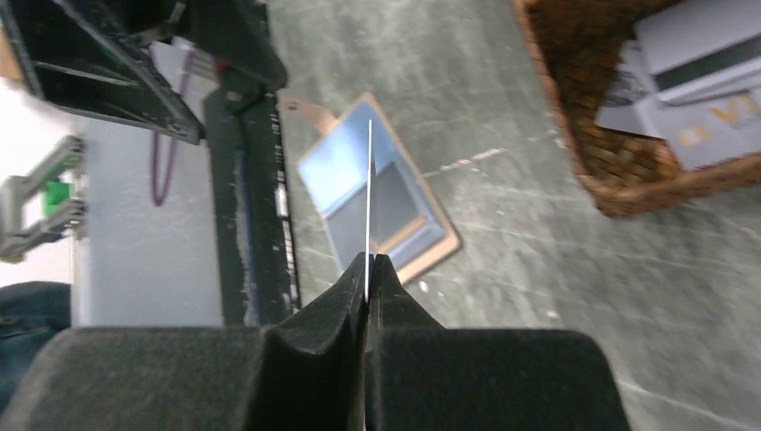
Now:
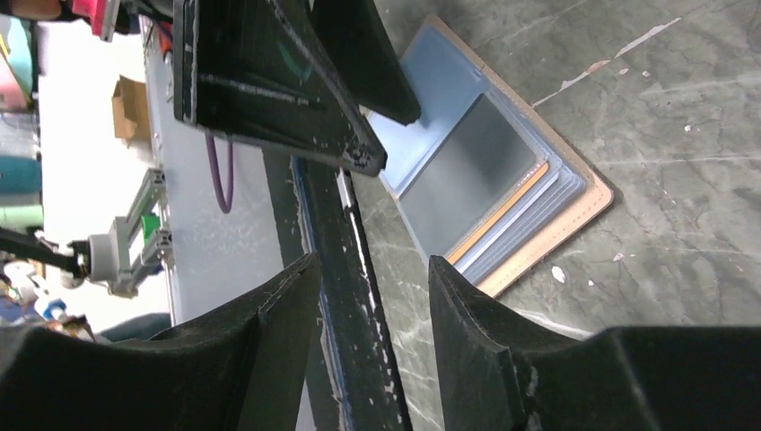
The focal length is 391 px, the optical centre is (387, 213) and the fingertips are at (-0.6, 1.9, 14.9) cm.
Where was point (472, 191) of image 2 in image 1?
[378, 225]
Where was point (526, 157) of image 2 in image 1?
[413, 210]
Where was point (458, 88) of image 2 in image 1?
[378, 151]
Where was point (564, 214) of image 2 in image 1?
[431, 249]
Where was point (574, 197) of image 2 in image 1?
[438, 240]
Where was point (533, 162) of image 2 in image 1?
[417, 214]
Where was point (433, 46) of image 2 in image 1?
[366, 115]
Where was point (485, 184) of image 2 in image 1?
[387, 222]
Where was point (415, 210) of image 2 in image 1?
[337, 229]
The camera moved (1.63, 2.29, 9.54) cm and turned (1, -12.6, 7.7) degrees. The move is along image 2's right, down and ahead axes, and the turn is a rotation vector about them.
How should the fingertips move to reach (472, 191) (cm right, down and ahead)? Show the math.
Match in image 1: (378, 225)
Lens distortion: small
With the camera's turn undone = (378, 225) rotated by (-1, 12.6, -7.7) degrees = (467, 227)
Parallax in y = 227 - 191 = 36 px
Pixels from centre = 227 - 213 = 14 px
Depth = (focal length × move down - pixels from centre × move ahead) / parallax = (391 × 2.29 - 14 × 9.54) / 36 = (895.39 - 133.56) / 36 = 761.83 / 36 = 21.2 cm
Right of the camera = (x - centre x) × depth / focal length = (472 - 387) × 21.2 / 391 = 4.6 cm
Down from the camera = (y - centre y) × depth / focal length = (191 - 213) × 21.2 / 391 = -1.2 cm
Offset = (right, down, depth) - fingertips = (4.6, -1.2, 21.2) - (-0.6, 1.9, 14.9) = (5.2, -3.1, 6.3) cm
Would closing now pinch that exact spot? no
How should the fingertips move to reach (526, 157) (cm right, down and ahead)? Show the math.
Match in image 1: (413, 210)
Lens distortion: small
With the camera's turn undone = (413, 210) rotated by (-1, 12.6, -7.7) degrees = (502, 207)
Parallax in y = 207 - 157 = 50 px
Pixels from centre = 207 - 213 = -6 px
Depth = (focal length × move down - pixels from centre × move ahead) / parallax = (391 × 2.29 - (-6) × 9.54) / 50 = (895.39 - (-57.24)) / 50 = 952.63 / 50 = 19.1 cm
Right of the camera = (x - centre x) × depth / focal length = (526 - 387) × 19.1 / 391 = 6.8 cm
Down from the camera = (y - centre y) × depth / focal length = (157 - 213) × 19.1 / 391 = -2.7 cm
Offset = (right, down, depth) - fingertips = (6.8, -2.7, 19.1) - (-0.6, 1.9, 14.9) = (7.4, -4.6, 4.2) cm
Would closing now pinch that exact spot? no
